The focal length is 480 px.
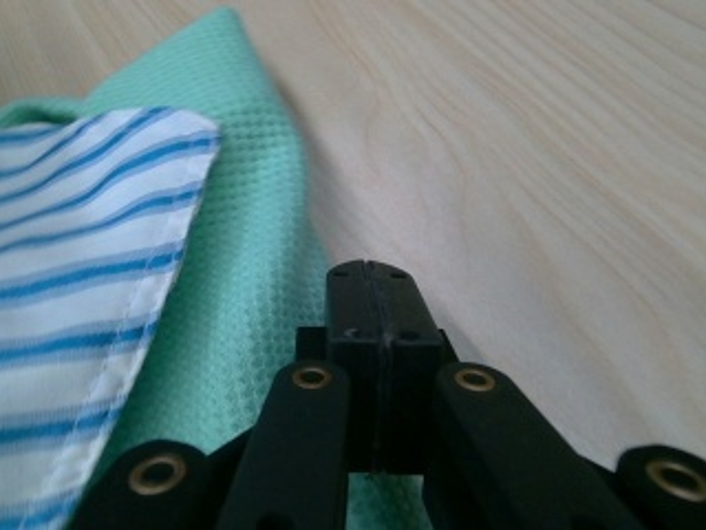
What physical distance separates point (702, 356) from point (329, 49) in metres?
0.139

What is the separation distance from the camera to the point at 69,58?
0.169m

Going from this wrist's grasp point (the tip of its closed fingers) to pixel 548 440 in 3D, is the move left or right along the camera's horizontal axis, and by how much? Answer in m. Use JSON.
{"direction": "right", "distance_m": 0.023}

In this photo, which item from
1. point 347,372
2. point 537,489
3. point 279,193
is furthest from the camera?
point 279,193

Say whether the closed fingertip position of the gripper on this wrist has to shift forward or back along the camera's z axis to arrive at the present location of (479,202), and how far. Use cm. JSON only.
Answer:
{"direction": "forward", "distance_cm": 2.3}

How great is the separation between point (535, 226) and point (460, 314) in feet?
0.109

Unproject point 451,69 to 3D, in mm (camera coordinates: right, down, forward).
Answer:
(32, -63, 158)

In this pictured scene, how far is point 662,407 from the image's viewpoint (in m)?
0.111

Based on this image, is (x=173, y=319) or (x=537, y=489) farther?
(x=173, y=319)

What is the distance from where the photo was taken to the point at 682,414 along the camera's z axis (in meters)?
0.111

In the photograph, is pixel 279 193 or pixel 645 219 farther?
pixel 645 219

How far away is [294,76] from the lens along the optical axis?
0.523ft

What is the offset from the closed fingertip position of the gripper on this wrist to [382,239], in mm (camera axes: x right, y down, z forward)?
(8, -13, 19)

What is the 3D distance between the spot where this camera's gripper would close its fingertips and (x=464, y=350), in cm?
3.0

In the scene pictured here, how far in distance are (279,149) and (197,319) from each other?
1.78 inches

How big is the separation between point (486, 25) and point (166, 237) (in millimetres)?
134

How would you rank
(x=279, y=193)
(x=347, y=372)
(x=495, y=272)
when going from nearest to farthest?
(x=347, y=372), (x=279, y=193), (x=495, y=272)

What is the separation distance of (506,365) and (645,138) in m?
0.082

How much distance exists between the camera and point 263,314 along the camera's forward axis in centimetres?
9.0

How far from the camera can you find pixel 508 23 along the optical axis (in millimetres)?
167

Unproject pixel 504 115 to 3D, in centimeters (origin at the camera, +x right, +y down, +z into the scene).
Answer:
(4.5, -4.5, 14.9)

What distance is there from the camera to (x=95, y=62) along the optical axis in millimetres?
167

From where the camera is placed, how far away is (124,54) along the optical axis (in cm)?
16.9

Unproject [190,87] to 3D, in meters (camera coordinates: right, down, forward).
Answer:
(-0.042, -0.046, 0.122)

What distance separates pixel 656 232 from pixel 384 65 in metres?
0.094

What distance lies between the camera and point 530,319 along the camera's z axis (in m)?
0.121
